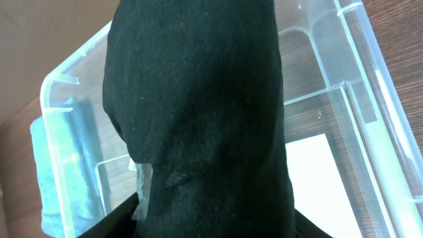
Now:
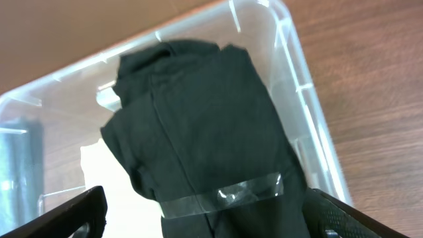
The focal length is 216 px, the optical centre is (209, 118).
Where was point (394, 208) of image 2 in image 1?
out of view
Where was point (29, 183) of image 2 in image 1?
[91, 154]
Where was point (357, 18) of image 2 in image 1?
out of view
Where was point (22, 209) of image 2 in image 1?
[90, 175]
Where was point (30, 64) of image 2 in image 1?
[69, 47]
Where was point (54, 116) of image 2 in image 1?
[98, 93]
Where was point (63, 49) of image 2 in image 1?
[91, 26]
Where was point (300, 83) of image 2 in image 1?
[343, 5]
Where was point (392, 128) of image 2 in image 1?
out of view
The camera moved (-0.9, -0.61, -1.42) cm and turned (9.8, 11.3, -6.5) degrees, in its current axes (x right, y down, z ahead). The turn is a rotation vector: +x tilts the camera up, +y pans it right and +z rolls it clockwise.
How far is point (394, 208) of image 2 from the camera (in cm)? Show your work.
In image 1: out of view, so can't triangulate
Estimated depth ≈ 20.5 cm
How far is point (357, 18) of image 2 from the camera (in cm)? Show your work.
In image 1: out of view, so can't triangulate
Estimated depth ≈ 24.6 cm
